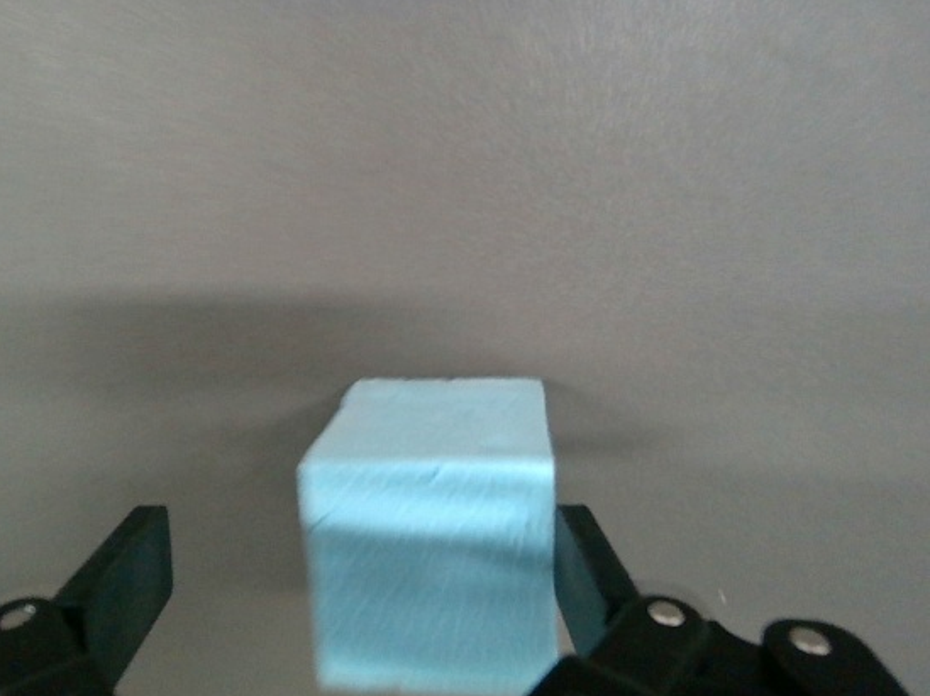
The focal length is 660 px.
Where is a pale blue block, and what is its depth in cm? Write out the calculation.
Location: (427, 480)
Edges: (305, 540), (552, 535)
Size in the image = sqrt((552 - 305)**2 + (540 - 535)**2) = 247 px
True size ~ 5.5 cm
Distance = focal length * true size / size in the image = 660 * 5.5 / 247 = 14.7 cm
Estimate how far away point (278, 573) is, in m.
0.226
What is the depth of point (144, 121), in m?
0.203
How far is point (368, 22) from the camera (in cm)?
19.5
